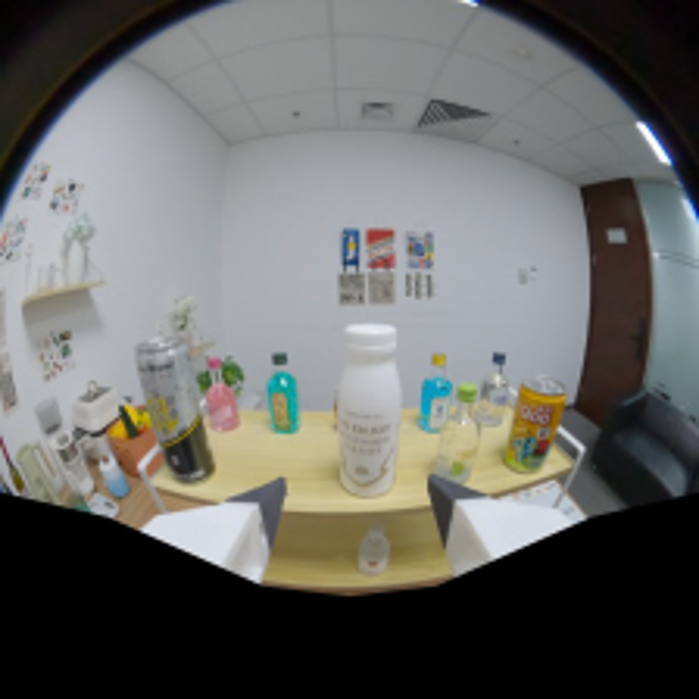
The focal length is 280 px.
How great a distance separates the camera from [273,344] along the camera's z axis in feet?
6.798

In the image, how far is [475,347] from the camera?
2.104 meters

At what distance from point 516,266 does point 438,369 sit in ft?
7.277

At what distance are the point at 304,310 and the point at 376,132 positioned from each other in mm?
1605

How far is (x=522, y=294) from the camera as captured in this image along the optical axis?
1.995m

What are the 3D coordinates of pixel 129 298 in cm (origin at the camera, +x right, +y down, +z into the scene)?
(-100.6, -24.5, 91.9)

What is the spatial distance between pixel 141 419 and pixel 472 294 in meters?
2.210

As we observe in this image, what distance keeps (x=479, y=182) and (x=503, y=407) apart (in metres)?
2.255

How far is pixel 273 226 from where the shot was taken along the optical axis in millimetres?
1844

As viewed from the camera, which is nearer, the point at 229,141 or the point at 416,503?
the point at 416,503

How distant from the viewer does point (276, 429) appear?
0.329 meters

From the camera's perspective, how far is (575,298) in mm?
2005

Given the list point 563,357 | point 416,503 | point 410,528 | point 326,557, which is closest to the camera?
point 416,503

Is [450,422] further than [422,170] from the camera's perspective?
No

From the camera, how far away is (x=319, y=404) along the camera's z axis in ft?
7.252

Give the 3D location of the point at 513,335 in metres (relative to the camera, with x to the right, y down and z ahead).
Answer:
(1.433, -0.140, 2.084)

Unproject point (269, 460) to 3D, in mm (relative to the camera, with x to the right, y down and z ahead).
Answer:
(-88, 120, 276)

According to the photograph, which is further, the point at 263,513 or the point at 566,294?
the point at 566,294

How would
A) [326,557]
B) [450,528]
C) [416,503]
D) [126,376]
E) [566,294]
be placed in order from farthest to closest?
[566,294], [126,376], [326,557], [416,503], [450,528]

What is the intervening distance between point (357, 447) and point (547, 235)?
2735 mm

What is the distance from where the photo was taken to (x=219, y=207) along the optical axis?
175.8 cm

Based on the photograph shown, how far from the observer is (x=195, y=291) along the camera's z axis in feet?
5.067

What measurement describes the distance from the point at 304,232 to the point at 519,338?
2.013 metres
